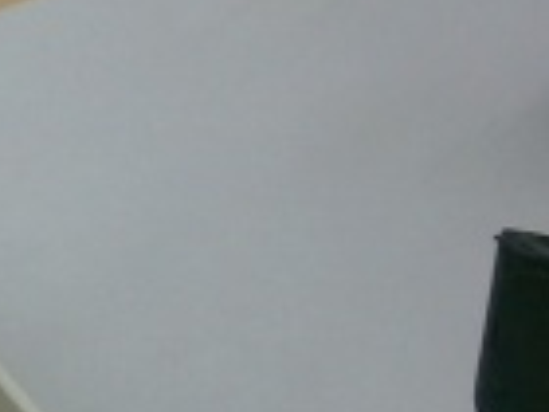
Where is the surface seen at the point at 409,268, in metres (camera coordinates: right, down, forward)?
(0.050, 0.024, 0.348)

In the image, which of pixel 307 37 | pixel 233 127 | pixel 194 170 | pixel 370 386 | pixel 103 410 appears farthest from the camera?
pixel 307 37

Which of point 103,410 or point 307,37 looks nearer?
point 103,410

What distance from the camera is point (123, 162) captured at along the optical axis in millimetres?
363

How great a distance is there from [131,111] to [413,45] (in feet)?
0.536

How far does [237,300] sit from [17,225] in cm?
9.0

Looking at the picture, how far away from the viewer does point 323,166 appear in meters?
0.386

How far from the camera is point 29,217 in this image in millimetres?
329

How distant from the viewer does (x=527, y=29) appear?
50.4 centimetres

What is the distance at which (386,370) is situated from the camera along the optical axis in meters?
0.308

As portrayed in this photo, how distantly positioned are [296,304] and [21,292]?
101mm

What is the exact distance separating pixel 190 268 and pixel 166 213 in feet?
0.101

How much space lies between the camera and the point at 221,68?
0.431 metres

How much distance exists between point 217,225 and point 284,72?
0.122 m

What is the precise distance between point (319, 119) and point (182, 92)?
65mm

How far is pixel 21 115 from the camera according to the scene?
377mm

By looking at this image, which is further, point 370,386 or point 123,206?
point 123,206

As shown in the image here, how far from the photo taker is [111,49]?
430mm

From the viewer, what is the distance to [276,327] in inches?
12.26

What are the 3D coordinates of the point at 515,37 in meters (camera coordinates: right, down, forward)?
(0.124, -0.090, 0.495)

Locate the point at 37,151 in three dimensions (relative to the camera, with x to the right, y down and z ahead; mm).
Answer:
(-103, -24, 360)

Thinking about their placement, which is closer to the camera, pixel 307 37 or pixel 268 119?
pixel 268 119

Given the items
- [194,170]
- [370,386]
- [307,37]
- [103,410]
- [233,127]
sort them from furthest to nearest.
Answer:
[307,37], [233,127], [194,170], [370,386], [103,410]
